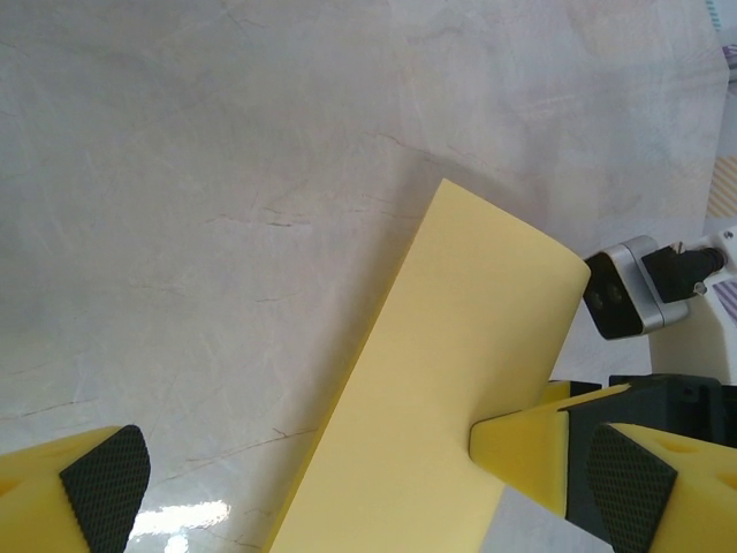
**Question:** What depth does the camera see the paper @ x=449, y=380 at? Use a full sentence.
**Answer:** The estimated depth of the paper @ x=449, y=380 from the camera is 7.5 in.

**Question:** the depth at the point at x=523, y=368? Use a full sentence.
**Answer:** Looking through the camera, the point at x=523, y=368 is about 7.9 in away.

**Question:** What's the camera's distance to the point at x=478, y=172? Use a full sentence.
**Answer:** In camera coordinates, the point at x=478, y=172 has a depth of 9.4 in.

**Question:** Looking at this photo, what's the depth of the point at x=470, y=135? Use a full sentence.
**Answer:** The picture puts the point at x=470, y=135 at a depth of 9.1 in.

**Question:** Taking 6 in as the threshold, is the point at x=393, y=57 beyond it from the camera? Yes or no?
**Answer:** Yes.

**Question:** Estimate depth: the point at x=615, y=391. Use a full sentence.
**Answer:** The z-distance from the camera to the point at x=615, y=391 is 6.4 in.

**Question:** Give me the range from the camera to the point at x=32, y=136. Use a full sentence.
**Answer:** The point at x=32, y=136 appears at a camera distance of 4.4 in.

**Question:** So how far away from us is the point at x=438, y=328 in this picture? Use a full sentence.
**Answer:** From where the picture was taken, the point at x=438, y=328 is about 7.5 in away.

